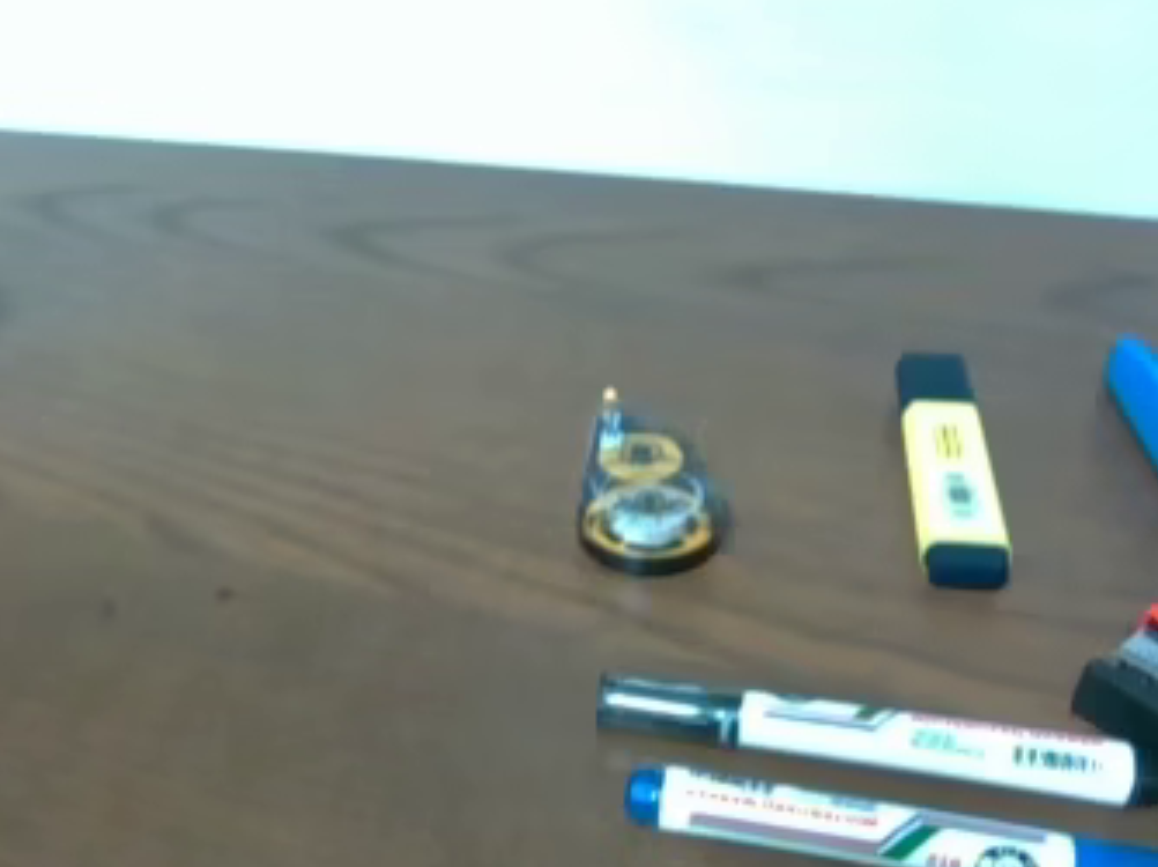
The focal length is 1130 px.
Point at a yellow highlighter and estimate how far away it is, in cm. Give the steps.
Pixel: (951, 462)
Edges: (908, 477), (991, 465)
Size in pixels = √((991 − 908)² + (477 − 465)²) = 84 px
Actual size ≈ 2.7 cm
Depth = focal length × actual size ÷ size in pixels = 1130 × 2.7 ÷ 84 = 36.3 cm
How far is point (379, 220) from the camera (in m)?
0.59
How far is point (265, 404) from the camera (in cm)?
45.6
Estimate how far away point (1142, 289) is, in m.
0.47
